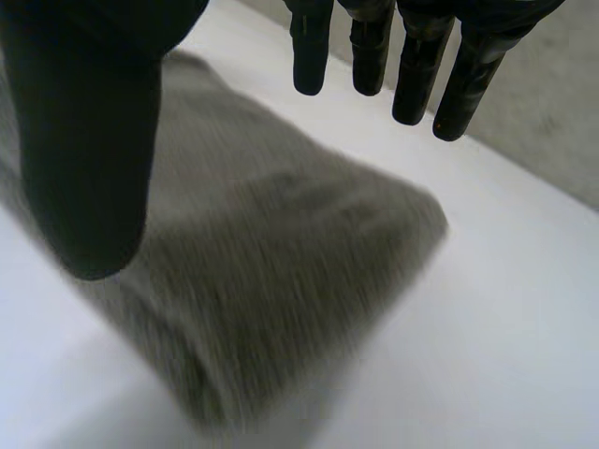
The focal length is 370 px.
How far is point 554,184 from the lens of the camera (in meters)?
0.582

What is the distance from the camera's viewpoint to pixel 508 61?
22.64 inches

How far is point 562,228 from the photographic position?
0.487 metres

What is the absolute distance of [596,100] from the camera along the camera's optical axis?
1.722ft

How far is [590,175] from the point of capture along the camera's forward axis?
0.553 metres

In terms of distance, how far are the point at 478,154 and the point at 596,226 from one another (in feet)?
0.625

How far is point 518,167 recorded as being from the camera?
0.598m

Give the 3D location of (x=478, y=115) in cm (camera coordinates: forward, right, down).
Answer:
(62.1, 30.9, -18.0)

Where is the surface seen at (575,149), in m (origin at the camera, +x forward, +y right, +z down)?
(0.555, 0.425, -0.110)

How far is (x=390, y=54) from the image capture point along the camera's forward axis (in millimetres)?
680

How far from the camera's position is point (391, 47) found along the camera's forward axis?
67.5cm

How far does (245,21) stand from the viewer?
0.742 meters

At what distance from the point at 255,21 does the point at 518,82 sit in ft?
1.703

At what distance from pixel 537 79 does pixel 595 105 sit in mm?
86

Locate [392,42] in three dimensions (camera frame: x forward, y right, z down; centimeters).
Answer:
(67.2, 17.7, -32.8)

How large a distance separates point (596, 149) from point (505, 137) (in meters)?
0.122
